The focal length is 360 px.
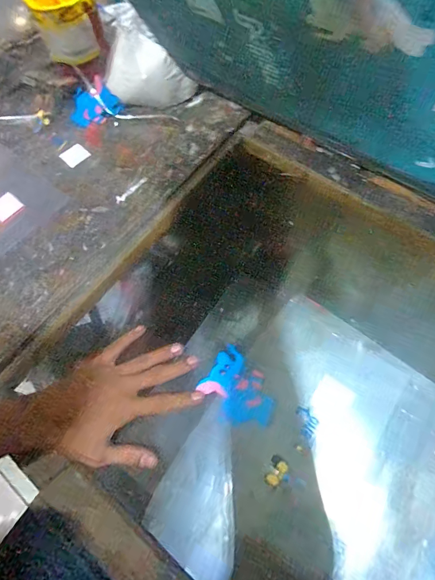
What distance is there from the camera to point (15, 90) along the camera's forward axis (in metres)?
0.614

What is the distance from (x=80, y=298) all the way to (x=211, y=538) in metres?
0.316

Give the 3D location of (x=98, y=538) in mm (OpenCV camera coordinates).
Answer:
(-128, 262, 404)

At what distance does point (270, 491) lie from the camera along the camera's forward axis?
0.406m

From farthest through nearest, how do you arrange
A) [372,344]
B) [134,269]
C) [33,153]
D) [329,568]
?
1. [33,153]
2. [134,269]
3. [372,344]
4. [329,568]

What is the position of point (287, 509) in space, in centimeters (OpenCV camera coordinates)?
(7.2, 22.5, 40.2)

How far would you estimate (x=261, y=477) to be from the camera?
0.409 metres

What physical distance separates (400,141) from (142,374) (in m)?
0.479

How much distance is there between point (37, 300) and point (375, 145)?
535 mm

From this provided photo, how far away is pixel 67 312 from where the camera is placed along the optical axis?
0.485 metres

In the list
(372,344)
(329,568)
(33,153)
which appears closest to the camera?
(329,568)

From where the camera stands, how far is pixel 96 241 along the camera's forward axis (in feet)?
1.691

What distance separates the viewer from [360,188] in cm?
55.5

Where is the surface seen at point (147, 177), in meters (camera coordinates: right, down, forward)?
(-0.112, -0.180, 0.555)

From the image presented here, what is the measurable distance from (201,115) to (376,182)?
309 millimetres

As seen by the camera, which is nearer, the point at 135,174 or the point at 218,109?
the point at 135,174

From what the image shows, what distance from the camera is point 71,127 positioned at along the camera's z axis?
0.594 metres

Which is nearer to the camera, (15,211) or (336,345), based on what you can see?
(336,345)

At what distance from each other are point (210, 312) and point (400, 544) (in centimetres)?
30.4

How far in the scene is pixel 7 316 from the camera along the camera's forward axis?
471 millimetres

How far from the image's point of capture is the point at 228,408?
16.91 inches

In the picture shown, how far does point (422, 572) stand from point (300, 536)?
0.384 ft
